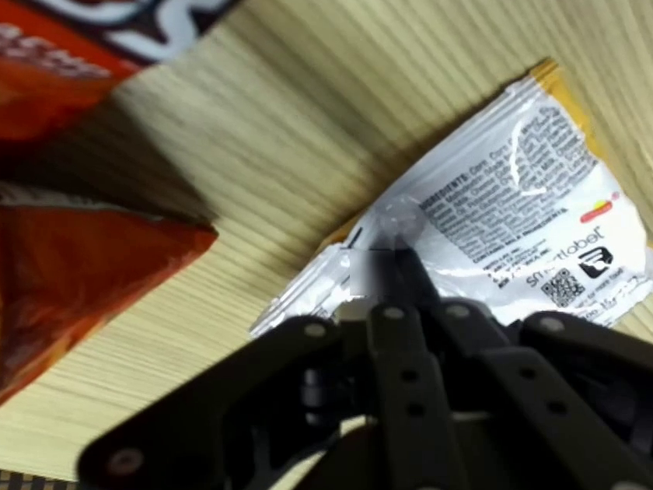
Length of the straight line joining the spot at (605,229) and the spot at (149,334)?
A) 0.733 metres
B) 0.447 metres
C) 0.166 metres
D) 0.272 metres
-> C)
What's the length of the vector from the spot at (120,48) to the spot at (588,204)?
A) 0.149 metres
B) 0.280 metres
-> A)
Along the viewing direction, how far away is the spot at (605,229)?
A) 0.185 metres
B) 0.114 metres
-> A)
How far back from the lens is the spot at (277,58)?
A) 0.030 metres
B) 0.133 metres
C) 0.063 metres
-> B)
How far is the spot at (588,204) from me, looking through this camera?
A) 0.177 metres
B) 0.120 metres
-> A)
i need the depth for the spot at (120,48)
A) 0.075 metres
B) 0.112 metres
-> A)
Report the depth value at the spot at (18,103).
A) 0.167 metres
B) 0.289 metres
C) 0.500 metres
D) 0.097 metres
-> D)
